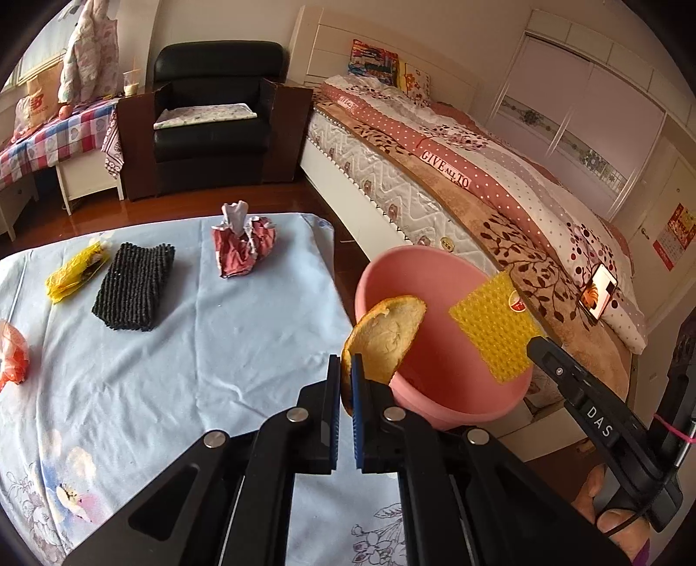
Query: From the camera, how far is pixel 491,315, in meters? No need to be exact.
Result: 0.19 meters from the camera.
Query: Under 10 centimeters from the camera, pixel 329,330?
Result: no
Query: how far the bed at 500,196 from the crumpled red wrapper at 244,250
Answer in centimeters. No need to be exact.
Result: Looks like 58 centimeters.
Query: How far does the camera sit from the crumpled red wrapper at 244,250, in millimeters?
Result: Estimated at 258 millimeters.
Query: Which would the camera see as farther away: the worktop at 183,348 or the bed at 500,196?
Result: I think the bed.
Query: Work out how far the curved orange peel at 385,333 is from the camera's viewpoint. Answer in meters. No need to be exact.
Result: Depth: 0.13 meters.
